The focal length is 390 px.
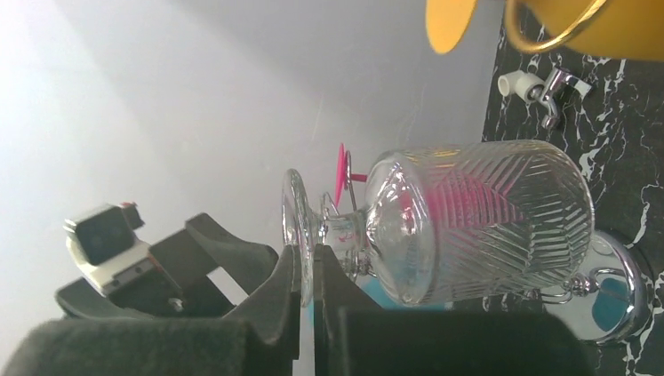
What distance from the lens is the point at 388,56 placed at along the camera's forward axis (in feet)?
2.586

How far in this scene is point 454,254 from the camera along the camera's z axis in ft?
0.461

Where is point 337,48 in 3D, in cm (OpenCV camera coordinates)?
(1.0, -27.4, 76.7)

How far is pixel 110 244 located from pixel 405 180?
27.5 cm

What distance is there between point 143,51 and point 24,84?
21.7 centimetres

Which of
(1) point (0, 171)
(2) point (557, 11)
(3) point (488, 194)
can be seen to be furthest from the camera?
(1) point (0, 171)

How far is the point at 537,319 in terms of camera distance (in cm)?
3.5

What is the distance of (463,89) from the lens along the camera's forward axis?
826 mm

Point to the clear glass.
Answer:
(481, 220)

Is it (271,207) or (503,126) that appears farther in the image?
(271,207)

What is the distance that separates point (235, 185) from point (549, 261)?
26.54 inches

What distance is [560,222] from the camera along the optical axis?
0.143 m

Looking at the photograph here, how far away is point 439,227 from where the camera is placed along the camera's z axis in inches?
5.44

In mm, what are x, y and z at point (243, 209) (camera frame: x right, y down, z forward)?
(-179, 43, 768)

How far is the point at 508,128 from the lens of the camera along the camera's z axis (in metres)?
0.699

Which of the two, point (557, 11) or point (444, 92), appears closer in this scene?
point (557, 11)

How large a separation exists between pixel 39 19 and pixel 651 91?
921 mm

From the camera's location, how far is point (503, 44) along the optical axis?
74.3 centimetres
